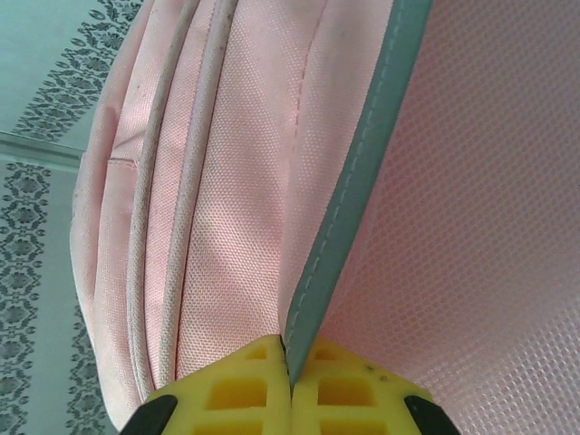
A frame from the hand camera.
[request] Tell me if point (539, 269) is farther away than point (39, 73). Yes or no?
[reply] no
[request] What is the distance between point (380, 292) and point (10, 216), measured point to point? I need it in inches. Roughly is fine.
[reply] 30
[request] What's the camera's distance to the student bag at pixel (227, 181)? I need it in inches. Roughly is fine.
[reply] 5
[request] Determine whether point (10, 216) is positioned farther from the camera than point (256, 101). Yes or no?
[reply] yes
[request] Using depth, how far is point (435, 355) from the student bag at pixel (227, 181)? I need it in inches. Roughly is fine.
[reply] 3
